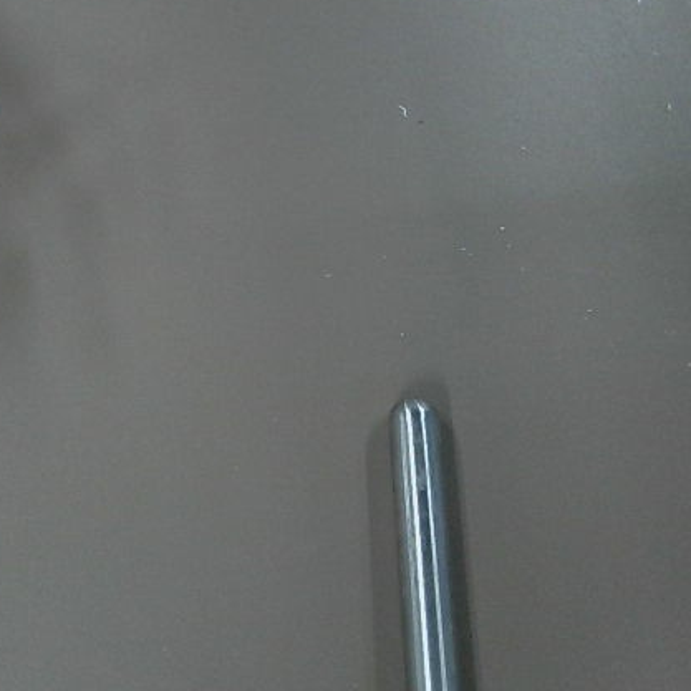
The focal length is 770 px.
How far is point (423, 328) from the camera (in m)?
0.398
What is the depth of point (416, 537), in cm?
36.1
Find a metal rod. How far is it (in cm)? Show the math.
Pixel: (420, 466)
Opposite edges: (399, 547), (447, 544)
Apparent span = sqrt((447 - 399)^2 + (547 - 544)^2) = 48 px
True span: about 2.2 cm
Distance = focal length * true span / apparent span = 770 * 2.2 / 48 = 35.3 cm
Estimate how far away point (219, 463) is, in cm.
37.5
